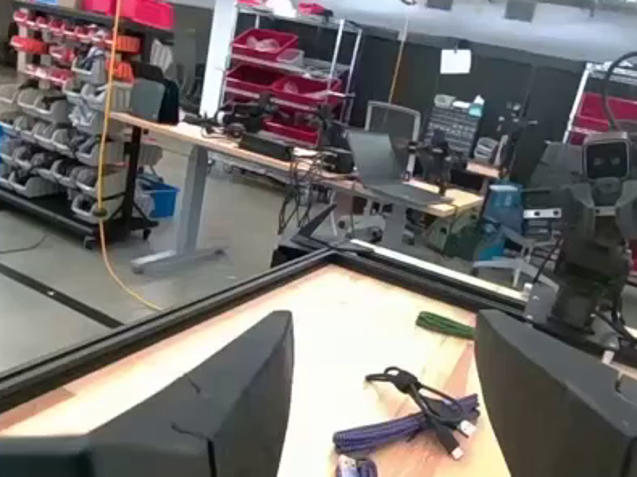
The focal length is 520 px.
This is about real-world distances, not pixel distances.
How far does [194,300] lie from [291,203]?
188.3 centimetres

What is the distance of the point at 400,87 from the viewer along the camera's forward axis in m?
4.910

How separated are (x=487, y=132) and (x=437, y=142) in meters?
2.093

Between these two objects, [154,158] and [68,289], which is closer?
[68,289]

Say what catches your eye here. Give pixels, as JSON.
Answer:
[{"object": "cables", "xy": [426, 411]}]

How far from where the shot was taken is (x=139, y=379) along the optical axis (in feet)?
1.444

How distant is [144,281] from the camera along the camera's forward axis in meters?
2.822

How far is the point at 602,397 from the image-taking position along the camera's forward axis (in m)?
0.066

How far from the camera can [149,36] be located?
9.756ft

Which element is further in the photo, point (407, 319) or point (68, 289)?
point (68, 289)

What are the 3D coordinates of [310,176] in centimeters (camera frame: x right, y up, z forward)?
(-3.3, 26.7, 227.3)

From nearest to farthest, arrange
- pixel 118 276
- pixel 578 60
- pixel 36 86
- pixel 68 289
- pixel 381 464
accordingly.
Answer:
1. pixel 381 464
2. pixel 68 289
3. pixel 118 276
4. pixel 36 86
5. pixel 578 60

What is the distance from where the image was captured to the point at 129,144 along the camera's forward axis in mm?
3160

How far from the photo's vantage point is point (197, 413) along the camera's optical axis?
65 millimetres

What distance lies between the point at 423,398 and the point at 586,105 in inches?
180.17

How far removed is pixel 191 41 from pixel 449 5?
8.461ft

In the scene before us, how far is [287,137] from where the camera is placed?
2.823 m

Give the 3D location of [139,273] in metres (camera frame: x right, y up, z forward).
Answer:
(-0.990, -0.194, 2.939)
